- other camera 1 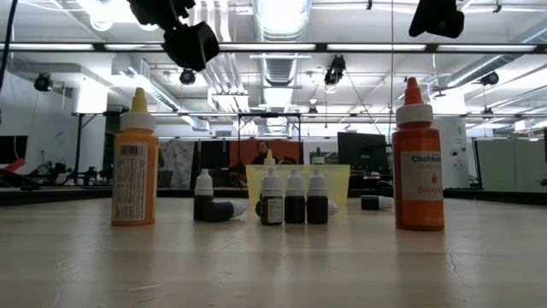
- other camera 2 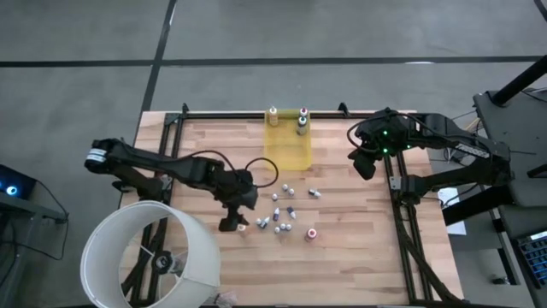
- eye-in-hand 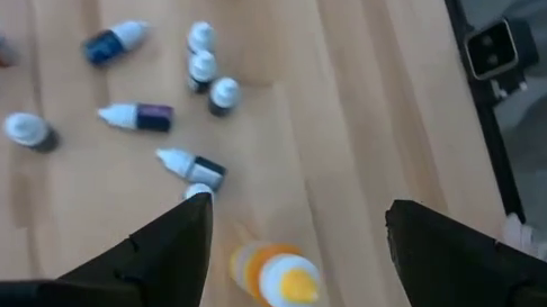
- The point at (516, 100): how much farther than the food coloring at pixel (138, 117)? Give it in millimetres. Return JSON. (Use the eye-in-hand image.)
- {"result_mm": 93}
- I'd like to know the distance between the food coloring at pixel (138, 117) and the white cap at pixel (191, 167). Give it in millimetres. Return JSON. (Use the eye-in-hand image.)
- {"result_mm": 48}
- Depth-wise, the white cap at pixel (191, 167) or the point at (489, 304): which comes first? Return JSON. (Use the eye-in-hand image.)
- {"result": "point at (489, 304)"}
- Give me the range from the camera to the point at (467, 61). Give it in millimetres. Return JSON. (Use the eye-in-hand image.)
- {"result_mm": 343}
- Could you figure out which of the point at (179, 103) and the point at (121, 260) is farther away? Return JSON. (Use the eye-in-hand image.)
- {"result": "point at (179, 103)"}
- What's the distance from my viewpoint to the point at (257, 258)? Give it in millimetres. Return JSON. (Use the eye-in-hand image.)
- {"result_mm": 197}
